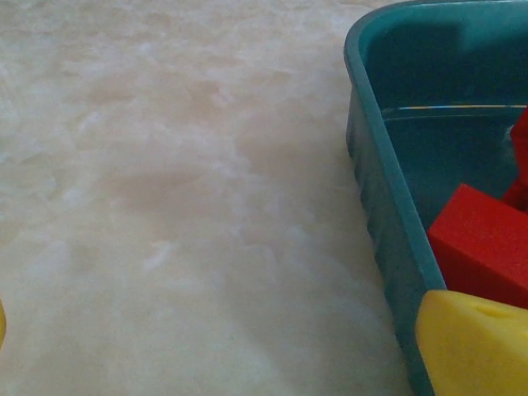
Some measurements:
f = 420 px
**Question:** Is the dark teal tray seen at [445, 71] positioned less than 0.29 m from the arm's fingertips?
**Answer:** Yes.

